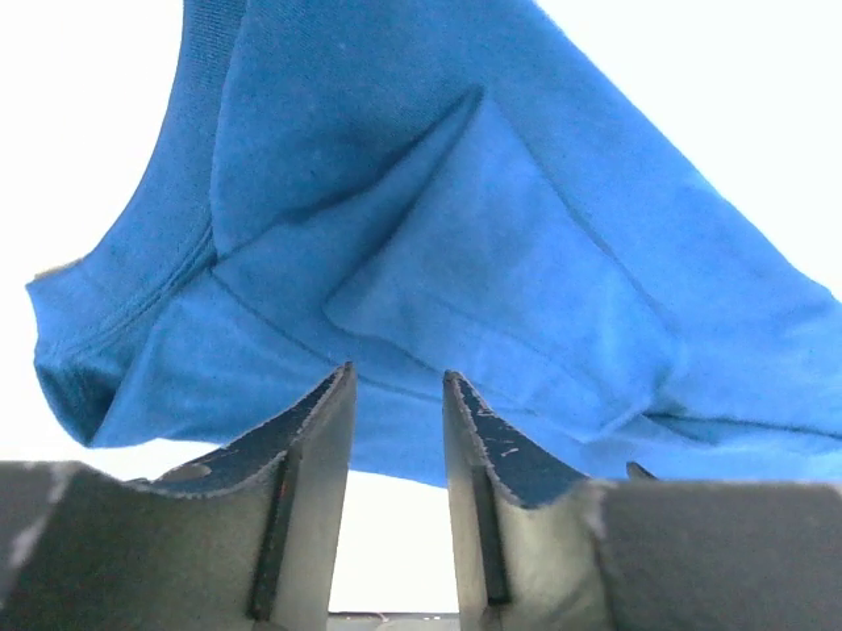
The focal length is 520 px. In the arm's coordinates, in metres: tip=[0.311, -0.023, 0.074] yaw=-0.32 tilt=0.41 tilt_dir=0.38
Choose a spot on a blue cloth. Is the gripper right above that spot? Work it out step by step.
Blue cloth: pixel (434, 196)
Where the gripper would land: (362, 295)
Error right in the picture ≈ 0.027 m
Error up in the picture ≈ 0.034 m
Picture right, in the arm's axes = (cos(yaw), sin(yaw)) = (cos(-0.32), sin(-0.32)) = (0.949, -0.315)
Picture up, in the arm's axes = (-sin(yaw), cos(yaw)) = (0.315, 0.949)
Move = error right × picture right + error up × picture up = 0.027 × (0.949, -0.315) + 0.034 × (0.315, 0.949) = (0.036, 0.024) m
Target = tip + move = (0.311, -0.023) + (0.036, 0.024) = (0.347, 0.001) m
Distance to move = √(0.036² + 0.024²) = 0.043 m
Lined up (within 0.02 m)? 0.043 ≥ 0.02, so no
